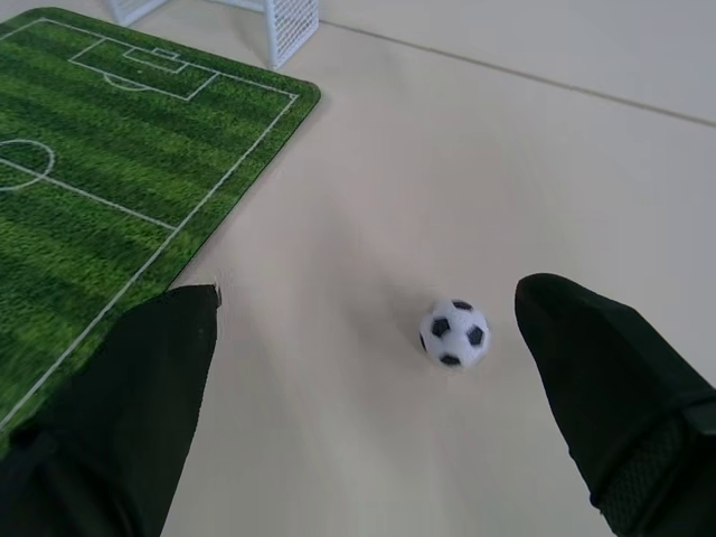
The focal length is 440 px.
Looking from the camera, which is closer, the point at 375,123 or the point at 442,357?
the point at 442,357

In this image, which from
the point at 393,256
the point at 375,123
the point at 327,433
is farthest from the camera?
the point at 375,123

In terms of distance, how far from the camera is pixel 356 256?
16.6 cm

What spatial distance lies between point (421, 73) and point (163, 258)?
0.169 metres

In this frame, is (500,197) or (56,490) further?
(500,197)

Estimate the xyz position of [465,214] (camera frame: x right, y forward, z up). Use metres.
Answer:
(0.046, 0.180, 0.022)

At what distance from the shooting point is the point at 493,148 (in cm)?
20.4

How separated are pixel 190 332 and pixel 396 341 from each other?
0.262 feet

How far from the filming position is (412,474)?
124mm

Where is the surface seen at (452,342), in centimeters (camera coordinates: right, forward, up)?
(3.2, 13.9, -2.4)

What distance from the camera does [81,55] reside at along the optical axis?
22.3cm

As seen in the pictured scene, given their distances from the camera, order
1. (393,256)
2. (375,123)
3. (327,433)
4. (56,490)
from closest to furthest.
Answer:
(56,490) → (327,433) → (393,256) → (375,123)

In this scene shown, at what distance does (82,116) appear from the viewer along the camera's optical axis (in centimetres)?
19.4

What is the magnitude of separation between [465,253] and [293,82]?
0.397 feet

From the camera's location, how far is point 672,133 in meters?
0.221

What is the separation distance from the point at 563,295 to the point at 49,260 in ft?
0.513

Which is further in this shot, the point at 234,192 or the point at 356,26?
the point at 356,26

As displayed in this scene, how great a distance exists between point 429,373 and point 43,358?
116mm

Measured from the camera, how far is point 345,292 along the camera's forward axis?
0.157m

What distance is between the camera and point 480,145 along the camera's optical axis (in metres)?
0.205

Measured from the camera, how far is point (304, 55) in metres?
0.237

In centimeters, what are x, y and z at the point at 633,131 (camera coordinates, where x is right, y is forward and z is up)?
(14.3, 22.1, 6.9)

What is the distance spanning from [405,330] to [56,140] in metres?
0.165
